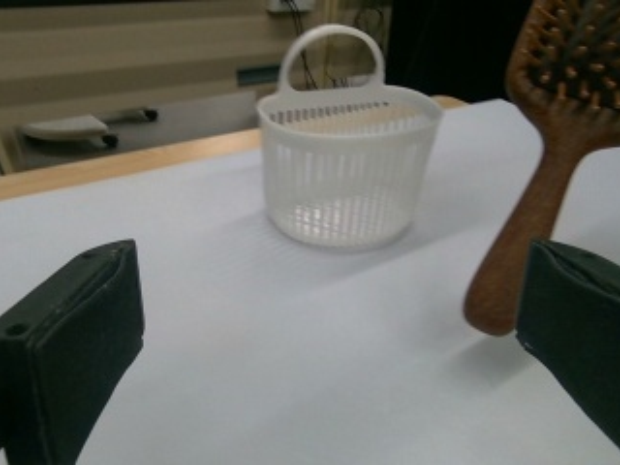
Which one's further back, the spot at pixel <266, 130> or the spot at pixel <493, 66>? -> spot at pixel <493, 66>
Out of the spot at pixel <363, 183> and the spot at pixel <45, 403>, which is closer in? -> spot at pixel <45, 403>
Can you tell how far the spot at pixel <136, 22> is from the camera, in mm? Digits only. -> 1220
What's the straight distance from the spot at pixel <363, 183> over to the spot at pixel <266, 130>, in mm? Digits only. -> 75
